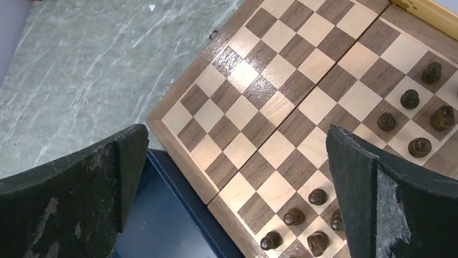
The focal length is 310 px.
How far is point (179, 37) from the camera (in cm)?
45.0
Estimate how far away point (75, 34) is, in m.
0.547
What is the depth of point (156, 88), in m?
0.443
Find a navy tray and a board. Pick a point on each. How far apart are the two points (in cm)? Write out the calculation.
Navy tray: at (174, 237), depth ≈ 37.3 cm
Board: at (315, 59), depth ≈ 33.2 cm
Difference across the image ≈ 26.4 cm
Depth difference = 37.3 − 33.2 = 4.1 cm
Total distance = √(difference across the image² + depth difference²) = √(26.4² + 4.1²) = 26.7 cm
